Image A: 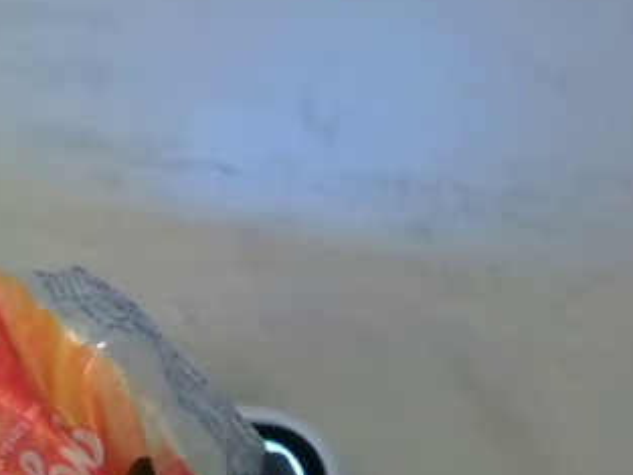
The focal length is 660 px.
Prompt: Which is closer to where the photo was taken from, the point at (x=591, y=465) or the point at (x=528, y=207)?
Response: point at (x=528, y=207)

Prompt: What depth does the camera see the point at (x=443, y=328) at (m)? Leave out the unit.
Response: 0.245

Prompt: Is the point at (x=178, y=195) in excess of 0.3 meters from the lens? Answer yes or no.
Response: No.

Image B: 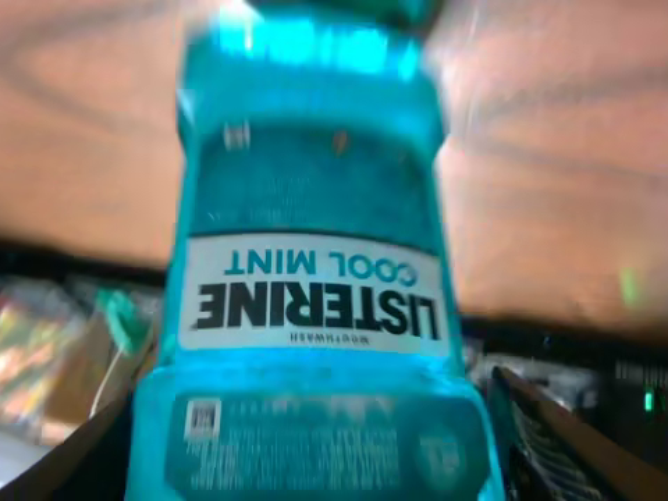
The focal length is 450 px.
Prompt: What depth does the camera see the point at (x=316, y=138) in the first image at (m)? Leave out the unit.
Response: 0.215

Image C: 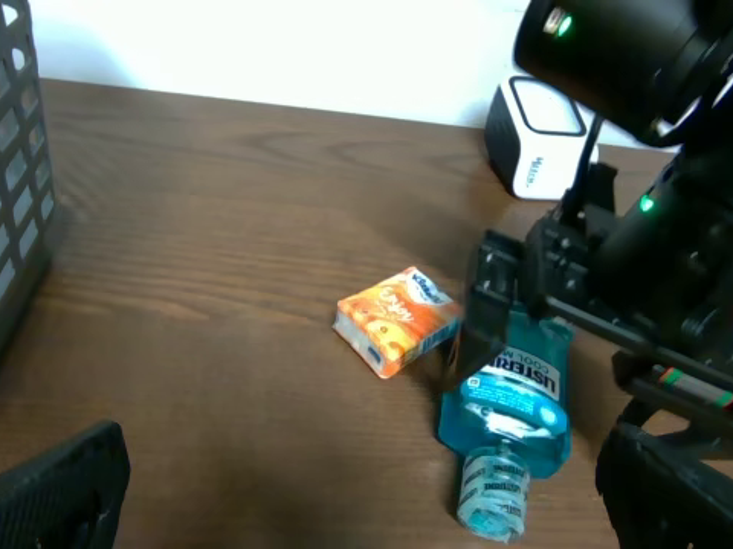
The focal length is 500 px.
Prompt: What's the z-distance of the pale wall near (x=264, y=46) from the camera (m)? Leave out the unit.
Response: 0.545

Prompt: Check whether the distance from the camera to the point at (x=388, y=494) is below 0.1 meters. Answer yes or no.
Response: No.

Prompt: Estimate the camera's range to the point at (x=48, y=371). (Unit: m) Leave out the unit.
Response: 0.275

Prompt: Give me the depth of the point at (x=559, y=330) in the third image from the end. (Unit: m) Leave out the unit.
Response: 0.246

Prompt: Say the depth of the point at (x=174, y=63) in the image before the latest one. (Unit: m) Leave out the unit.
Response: 0.169

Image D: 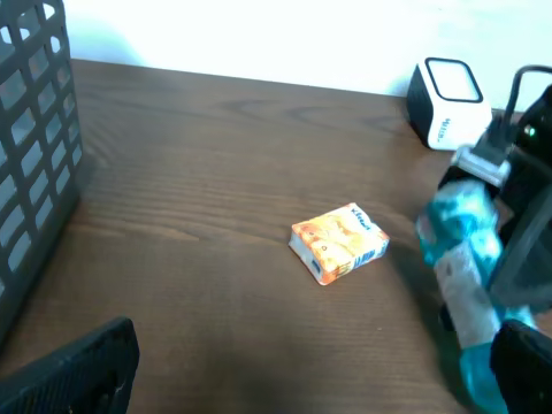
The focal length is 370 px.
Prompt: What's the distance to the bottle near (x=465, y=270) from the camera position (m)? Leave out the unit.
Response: 0.234

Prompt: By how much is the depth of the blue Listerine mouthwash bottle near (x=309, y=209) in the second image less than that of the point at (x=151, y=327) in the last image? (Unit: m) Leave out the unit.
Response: 0.196

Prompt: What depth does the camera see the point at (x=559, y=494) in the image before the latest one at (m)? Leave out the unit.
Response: 0.272

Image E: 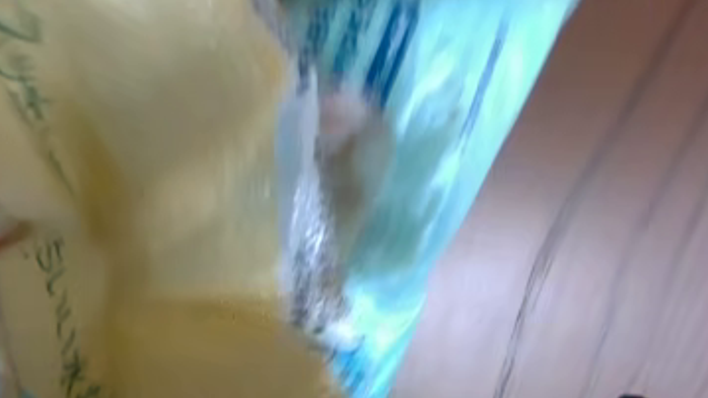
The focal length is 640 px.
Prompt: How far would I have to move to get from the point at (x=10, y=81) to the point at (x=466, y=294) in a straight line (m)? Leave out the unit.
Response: 0.133

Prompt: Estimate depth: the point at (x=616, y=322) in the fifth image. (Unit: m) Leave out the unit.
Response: 0.201

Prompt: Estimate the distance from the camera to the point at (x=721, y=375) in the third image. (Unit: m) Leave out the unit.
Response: 0.193

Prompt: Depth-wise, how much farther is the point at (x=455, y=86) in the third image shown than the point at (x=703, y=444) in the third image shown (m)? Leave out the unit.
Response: 0.375

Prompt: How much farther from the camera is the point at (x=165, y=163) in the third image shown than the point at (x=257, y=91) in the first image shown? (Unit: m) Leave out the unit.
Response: 0.243

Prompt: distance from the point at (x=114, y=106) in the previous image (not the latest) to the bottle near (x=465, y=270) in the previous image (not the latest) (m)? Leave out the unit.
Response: 0.446

